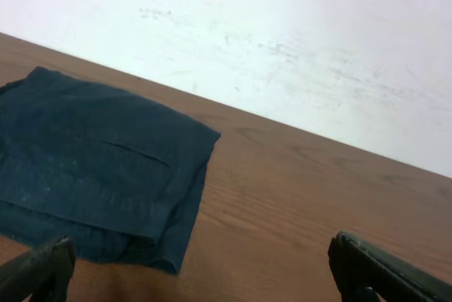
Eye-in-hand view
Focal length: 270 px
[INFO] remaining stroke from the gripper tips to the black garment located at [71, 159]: 17 cm
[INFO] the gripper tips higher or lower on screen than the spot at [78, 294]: higher
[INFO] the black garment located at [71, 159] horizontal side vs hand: left
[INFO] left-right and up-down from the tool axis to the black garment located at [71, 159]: 13 cm left, 5 cm down
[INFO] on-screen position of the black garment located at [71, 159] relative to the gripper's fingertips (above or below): above
